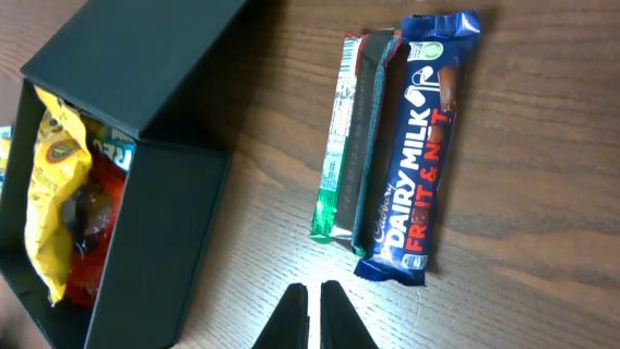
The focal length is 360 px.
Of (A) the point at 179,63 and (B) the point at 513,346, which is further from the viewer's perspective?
(A) the point at 179,63

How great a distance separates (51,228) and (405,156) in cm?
28.4

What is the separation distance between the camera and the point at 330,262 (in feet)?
0.757

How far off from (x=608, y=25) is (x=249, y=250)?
9.65 inches

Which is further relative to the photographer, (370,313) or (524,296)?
(370,313)

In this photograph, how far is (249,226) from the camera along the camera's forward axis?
26.9 centimetres

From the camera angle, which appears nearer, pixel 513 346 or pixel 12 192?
pixel 513 346

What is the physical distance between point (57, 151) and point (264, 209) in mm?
170

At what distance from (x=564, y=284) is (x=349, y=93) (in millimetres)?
143

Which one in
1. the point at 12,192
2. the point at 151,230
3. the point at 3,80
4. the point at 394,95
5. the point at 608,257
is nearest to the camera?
the point at 608,257

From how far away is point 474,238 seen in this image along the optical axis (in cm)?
18.5

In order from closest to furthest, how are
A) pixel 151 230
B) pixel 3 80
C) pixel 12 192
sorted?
pixel 151 230 < pixel 12 192 < pixel 3 80

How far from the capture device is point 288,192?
251 millimetres

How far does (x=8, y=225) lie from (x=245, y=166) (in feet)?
0.845

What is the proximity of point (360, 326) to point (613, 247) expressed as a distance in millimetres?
151

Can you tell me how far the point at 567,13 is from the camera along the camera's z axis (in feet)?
0.555

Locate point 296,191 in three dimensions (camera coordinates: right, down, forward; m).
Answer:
(-0.009, 0.012, 0.247)

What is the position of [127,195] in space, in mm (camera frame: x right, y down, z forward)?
(-114, 13, 220)

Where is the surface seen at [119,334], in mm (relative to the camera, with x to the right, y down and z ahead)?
(-138, 116, 253)

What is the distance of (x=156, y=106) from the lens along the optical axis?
213 mm

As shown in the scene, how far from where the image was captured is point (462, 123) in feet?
0.628

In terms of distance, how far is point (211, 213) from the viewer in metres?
0.282

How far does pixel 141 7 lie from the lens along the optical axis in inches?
11.32
